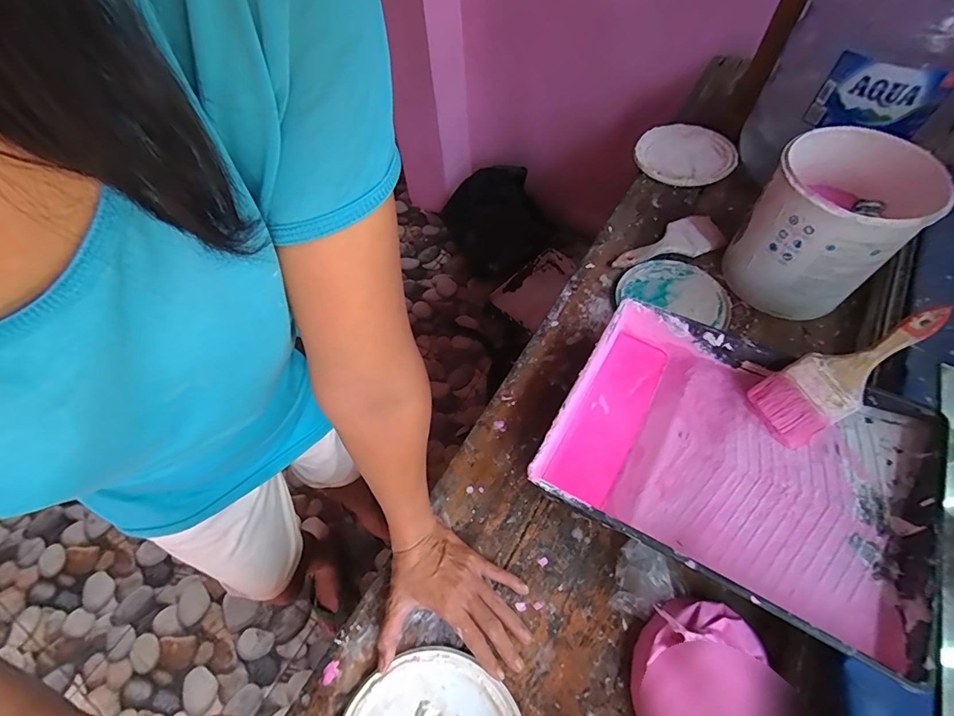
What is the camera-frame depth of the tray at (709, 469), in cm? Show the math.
Opposite edges: (531, 460), (925, 675)
Real span across the view ≈ 50.3 cm
Span in pixels = sqrt((925 - 531)^2 + (675 - 460)^2) = 449 px
Focal length ≈ 430 px
Depth = focal length * real span / span in pixels = 430 * 50.3 / 449 = 48.2 cm
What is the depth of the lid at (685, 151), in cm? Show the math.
Opposite edges: (633, 151), (738, 160)
Real span across the view ≈ 19.7 cm
Span in pixels = sqrt((738 - 633)^2 + (160 - 151)^2) = 105 px
Depth = focal length * real span / span in pixels = 430 * 19.7 / 105 = 80.7 cm
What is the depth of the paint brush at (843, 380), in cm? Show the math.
Opposite edges: (766, 426), (951, 306)
Real span across the view ≈ 23.9 cm
Span in pixels = sqrt((951 - 766)^2 + (426 - 306)^2) = 221 px
Depth = focal length * real span / span in pixels = 430 * 23.9 / 221 = 46.5 cm
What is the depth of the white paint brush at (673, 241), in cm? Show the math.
Opposite edges: (611, 264), (718, 228)
Real span across the view ≈ 18.3 cm
Span in pixels = sqrt((718 - 611)^2 + (264 - 228)^2) = 113 px
Depth = focal length * real span / span in pixels = 430 * 18.3 / 113 = 69.6 cm
